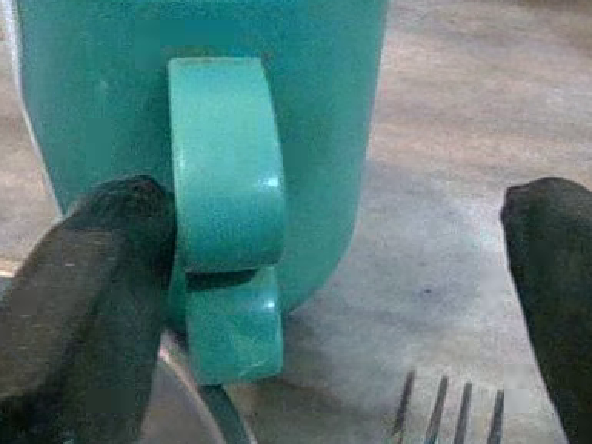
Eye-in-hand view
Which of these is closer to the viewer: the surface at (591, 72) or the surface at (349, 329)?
The surface at (349, 329).
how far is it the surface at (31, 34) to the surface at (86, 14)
0.7 in.
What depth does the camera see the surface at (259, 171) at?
3.3 in.
